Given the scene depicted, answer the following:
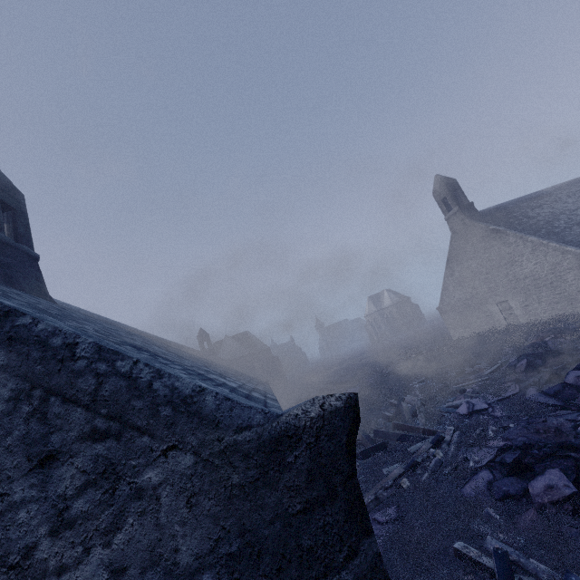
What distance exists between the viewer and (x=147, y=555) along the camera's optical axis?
139 cm

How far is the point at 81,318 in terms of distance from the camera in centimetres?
652

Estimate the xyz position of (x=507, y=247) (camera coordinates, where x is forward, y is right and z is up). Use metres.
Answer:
(19.36, 14.55, 2.81)

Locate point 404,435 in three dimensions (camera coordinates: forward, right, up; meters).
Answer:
(8.41, 3.33, -4.22)

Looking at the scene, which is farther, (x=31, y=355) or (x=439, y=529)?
(x=439, y=529)

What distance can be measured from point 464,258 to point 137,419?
26520 mm

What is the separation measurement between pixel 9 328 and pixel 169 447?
119 cm

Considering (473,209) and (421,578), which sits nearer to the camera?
(421,578)

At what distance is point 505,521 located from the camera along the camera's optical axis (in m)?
4.13

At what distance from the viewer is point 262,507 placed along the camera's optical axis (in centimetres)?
146

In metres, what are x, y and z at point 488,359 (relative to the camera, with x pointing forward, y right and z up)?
(13.85, 9.50, -3.31)

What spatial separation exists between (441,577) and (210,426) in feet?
14.1

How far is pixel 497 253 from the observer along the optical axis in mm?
20250

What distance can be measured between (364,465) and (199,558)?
24.4ft

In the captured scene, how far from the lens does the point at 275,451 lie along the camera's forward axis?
154 centimetres

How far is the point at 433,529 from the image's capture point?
14.5ft

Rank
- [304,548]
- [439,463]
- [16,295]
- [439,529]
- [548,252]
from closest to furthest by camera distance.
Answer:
1. [304,548]
2. [439,529]
3. [16,295]
4. [439,463]
5. [548,252]

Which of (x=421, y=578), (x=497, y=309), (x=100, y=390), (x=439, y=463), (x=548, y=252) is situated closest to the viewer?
(x=100, y=390)

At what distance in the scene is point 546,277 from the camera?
1761 centimetres

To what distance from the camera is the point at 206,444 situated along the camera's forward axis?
1.51 meters

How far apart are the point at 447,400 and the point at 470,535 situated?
7947mm

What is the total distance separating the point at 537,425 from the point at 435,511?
356 centimetres

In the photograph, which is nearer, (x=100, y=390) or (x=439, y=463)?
(x=100, y=390)
